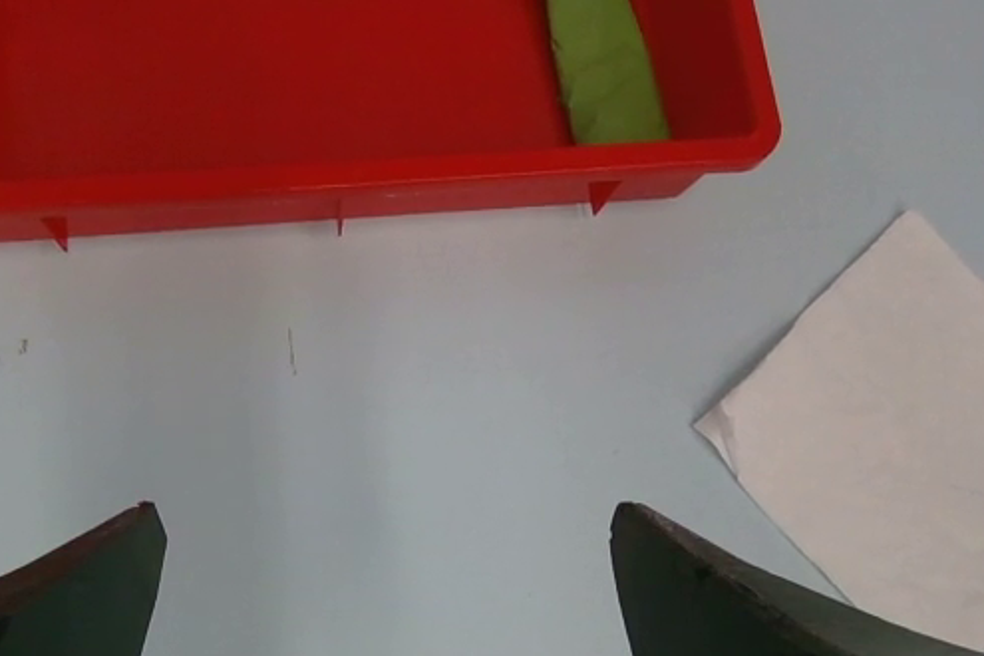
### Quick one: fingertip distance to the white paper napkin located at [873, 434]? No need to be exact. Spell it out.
Four hundred two millimetres.

